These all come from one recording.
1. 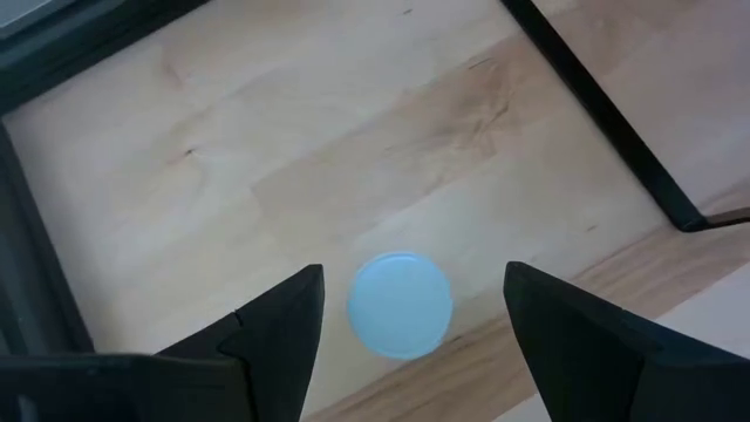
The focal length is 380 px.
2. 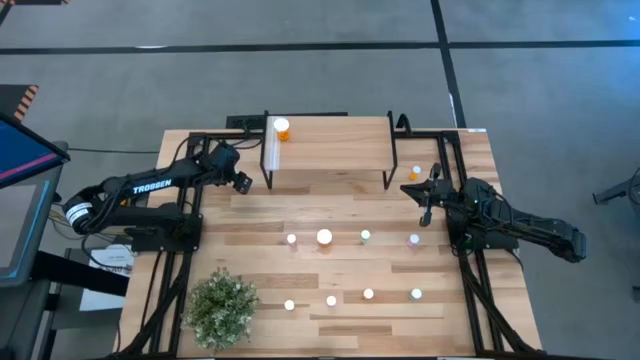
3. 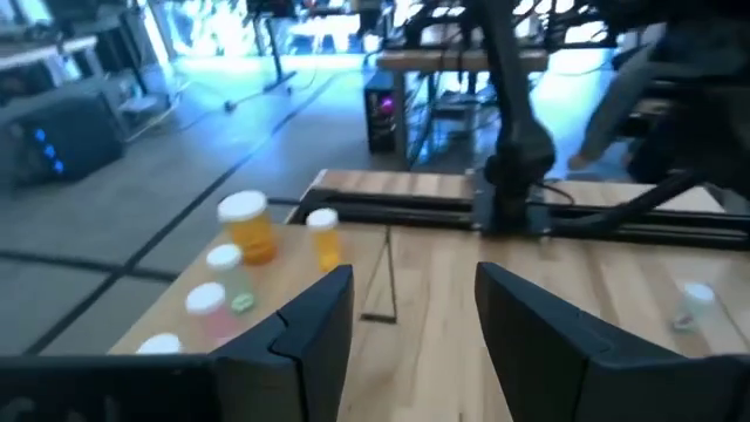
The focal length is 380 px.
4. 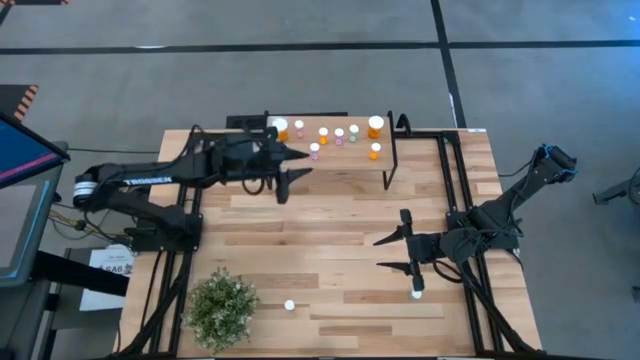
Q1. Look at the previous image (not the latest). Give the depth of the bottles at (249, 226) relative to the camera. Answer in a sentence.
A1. The depth is 0.367 metres.

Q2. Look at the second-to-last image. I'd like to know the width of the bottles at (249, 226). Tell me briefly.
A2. Best guess: 0.042 metres.

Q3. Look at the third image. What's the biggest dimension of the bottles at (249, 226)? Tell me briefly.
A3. Roughly 0.074 metres.

